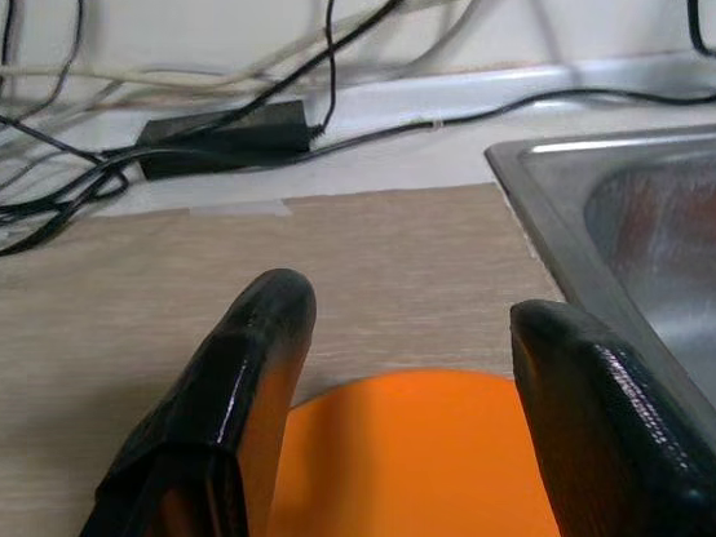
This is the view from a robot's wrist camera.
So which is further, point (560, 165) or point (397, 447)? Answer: point (560, 165)
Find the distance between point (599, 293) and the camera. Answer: 27 cm
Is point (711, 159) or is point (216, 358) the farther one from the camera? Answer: point (711, 159)
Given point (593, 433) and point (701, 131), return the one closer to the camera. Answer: point (593, 433)
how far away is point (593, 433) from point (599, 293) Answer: 23 cm
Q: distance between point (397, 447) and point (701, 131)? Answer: 38 cm
